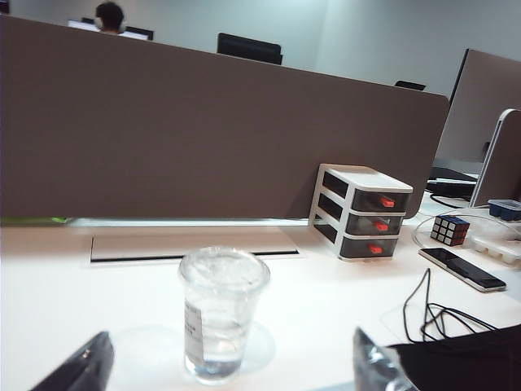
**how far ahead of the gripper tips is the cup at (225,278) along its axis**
Approximately 21.8 centimeters

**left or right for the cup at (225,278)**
Left

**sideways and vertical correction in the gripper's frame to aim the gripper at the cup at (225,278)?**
3.5 centimeters left / 17.2 centimeters down

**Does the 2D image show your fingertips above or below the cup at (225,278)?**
Below

